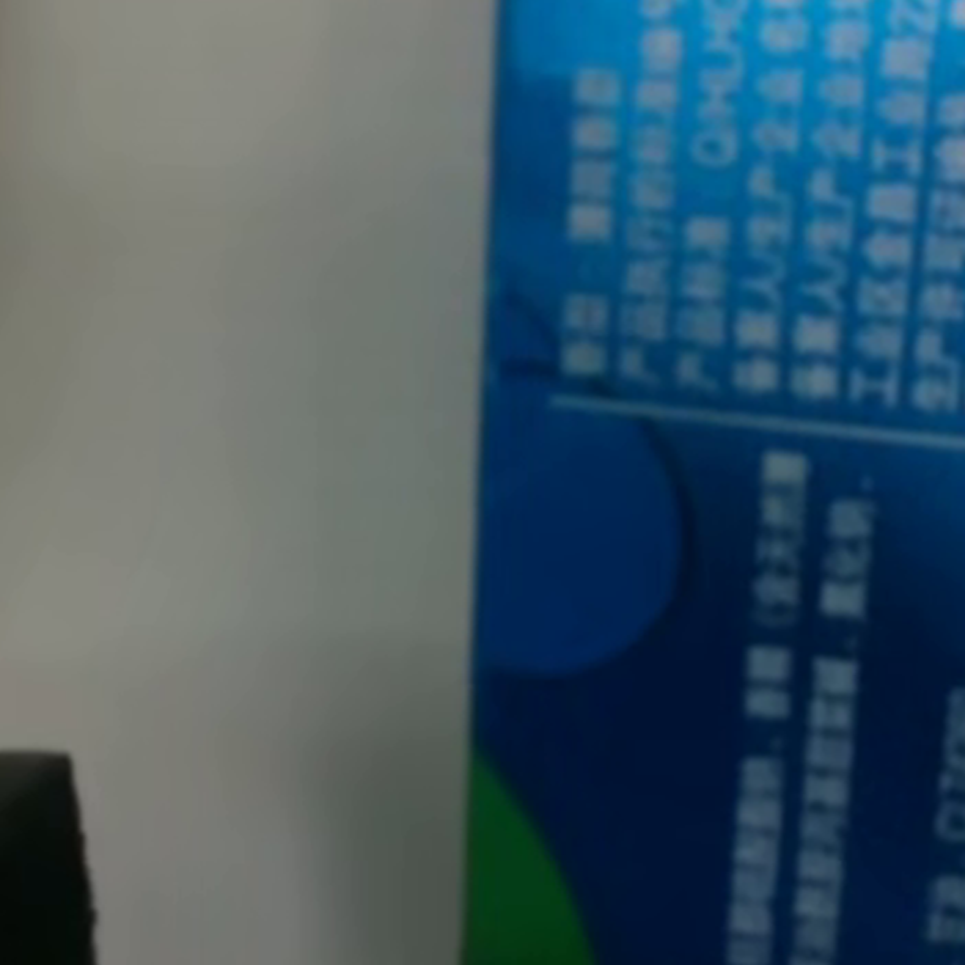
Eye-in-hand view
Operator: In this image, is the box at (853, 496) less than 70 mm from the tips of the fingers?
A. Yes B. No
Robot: A
